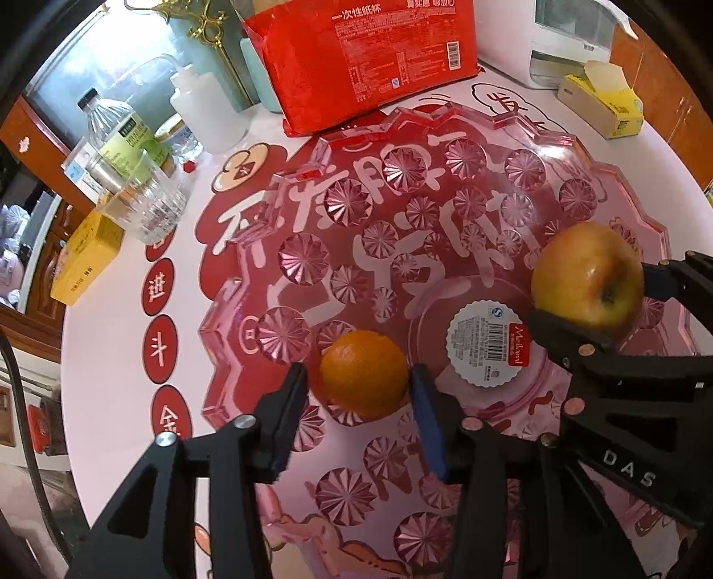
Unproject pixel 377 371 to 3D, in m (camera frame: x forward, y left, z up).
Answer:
(0.096, -0.008, -0.025)

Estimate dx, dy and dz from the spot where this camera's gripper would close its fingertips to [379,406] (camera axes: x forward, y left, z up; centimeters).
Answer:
(-3.3, -0.9, -0.4)

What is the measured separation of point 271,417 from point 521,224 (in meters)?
0.188

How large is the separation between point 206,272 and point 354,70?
0.236 metres

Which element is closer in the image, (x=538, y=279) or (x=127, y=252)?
(x=538, y=279)

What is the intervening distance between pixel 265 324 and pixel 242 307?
0.014m

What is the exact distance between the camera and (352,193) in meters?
0.155

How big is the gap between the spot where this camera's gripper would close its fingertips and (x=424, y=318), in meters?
0.061

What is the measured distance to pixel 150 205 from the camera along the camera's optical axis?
21.7 centimetres

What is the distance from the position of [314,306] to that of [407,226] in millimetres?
80

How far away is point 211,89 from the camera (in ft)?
0.688

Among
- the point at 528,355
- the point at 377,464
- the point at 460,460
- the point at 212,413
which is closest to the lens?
the point at 460,460

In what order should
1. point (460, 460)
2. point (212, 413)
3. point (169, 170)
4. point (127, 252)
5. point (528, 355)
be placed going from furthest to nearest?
point (169, 170)
point (127, 252)
point (528, 355)
point (212, 413)
point (460, 460)

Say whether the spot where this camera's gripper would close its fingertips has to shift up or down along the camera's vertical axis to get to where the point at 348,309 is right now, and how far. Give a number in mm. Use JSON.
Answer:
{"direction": "up", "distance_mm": 30}

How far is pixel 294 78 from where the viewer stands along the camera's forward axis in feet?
0.600

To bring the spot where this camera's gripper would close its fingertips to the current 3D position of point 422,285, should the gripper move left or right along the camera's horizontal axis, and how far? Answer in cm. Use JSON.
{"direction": "right", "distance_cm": 4.4}

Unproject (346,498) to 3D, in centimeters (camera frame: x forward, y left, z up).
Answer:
(9.7, 0.4, -8.6)

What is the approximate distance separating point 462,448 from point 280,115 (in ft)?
1.253

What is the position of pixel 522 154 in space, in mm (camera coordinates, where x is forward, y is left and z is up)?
(137, -112, 98)

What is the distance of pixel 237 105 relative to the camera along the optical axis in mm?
329

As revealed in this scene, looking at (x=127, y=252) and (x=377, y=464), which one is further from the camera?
(x=127, y=252)

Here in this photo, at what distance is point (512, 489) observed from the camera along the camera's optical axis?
10.1cm

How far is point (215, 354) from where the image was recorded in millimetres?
108

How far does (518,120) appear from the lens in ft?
0.416

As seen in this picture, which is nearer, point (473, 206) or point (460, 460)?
point (460, 460)

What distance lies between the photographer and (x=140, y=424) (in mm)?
177

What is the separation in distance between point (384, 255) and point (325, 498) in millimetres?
143
